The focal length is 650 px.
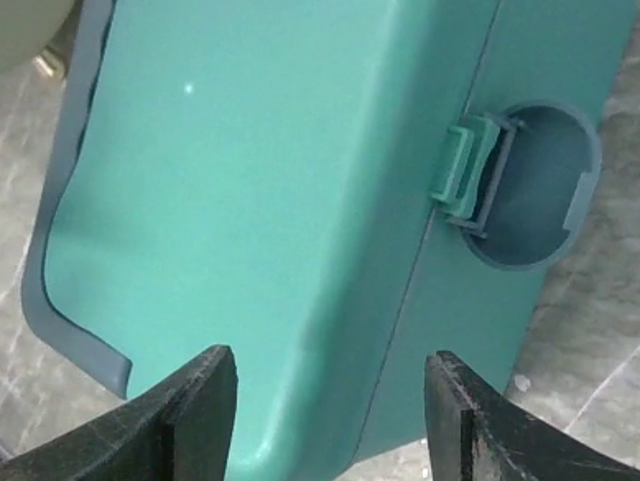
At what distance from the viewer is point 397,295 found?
0.582 ft

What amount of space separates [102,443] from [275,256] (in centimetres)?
8.9

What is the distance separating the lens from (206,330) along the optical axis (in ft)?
0.62

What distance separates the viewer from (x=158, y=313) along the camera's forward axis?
0.20 meters

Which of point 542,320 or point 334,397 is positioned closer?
point 334,397

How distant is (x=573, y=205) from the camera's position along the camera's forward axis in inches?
6.80

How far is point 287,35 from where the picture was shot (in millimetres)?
177

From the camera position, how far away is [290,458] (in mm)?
169

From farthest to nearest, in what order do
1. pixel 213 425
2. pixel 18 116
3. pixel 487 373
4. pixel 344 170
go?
1. pixel 18 116
2. pixel 487 373
3. pixel 344 170
4. pixel 213 425

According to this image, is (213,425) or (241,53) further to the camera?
(241,53)

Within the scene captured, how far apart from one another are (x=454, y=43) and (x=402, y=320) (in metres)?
0.07

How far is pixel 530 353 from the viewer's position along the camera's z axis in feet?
0.92

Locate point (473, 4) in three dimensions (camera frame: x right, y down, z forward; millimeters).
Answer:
(38, -59, 163)

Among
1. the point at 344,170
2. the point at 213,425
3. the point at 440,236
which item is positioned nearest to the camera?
the point at 213,425

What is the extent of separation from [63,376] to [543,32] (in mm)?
447

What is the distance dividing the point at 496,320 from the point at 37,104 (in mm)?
466

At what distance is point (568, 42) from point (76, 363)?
0.20m

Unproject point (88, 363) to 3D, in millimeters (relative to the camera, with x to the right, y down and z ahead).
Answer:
(-79, 42, 221)

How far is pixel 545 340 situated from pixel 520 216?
11.6 centimetres

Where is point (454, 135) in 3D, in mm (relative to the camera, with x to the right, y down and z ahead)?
(35, -27, 170)

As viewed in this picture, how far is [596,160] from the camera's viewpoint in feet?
0.55

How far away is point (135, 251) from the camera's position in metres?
0.21

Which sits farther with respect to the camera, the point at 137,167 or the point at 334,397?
the point at 137,167
